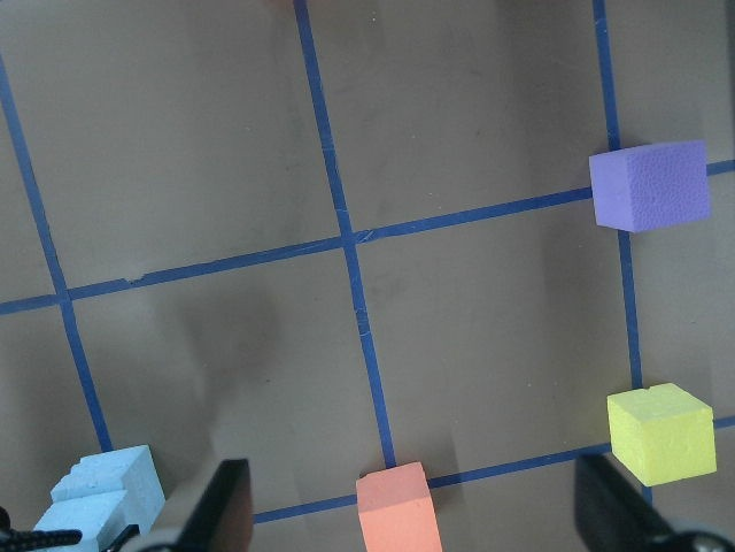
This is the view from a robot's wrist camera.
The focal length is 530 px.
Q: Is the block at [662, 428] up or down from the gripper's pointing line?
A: down
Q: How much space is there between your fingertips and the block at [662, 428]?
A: ~0.361 m
